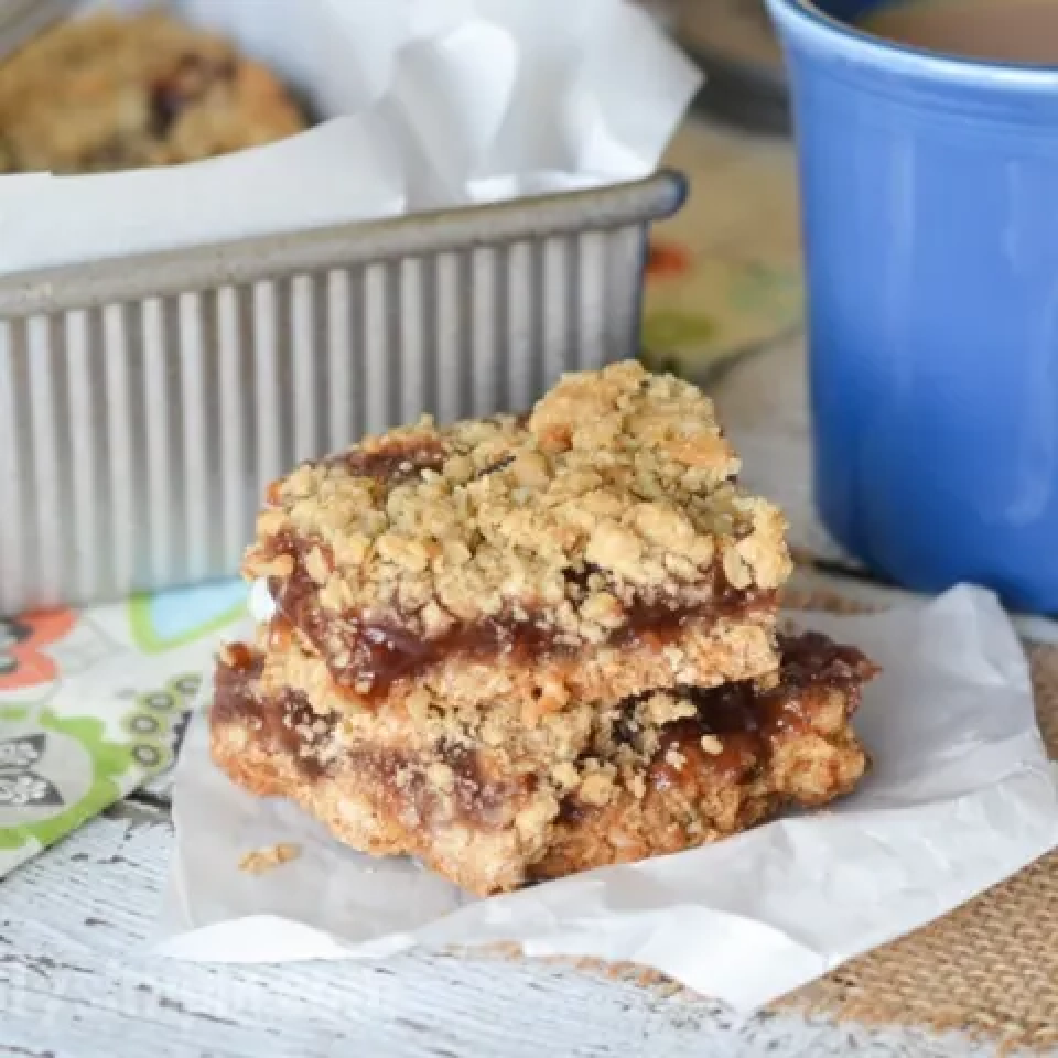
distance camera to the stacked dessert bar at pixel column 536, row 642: 411 mm.
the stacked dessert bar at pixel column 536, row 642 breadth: 82 mm.
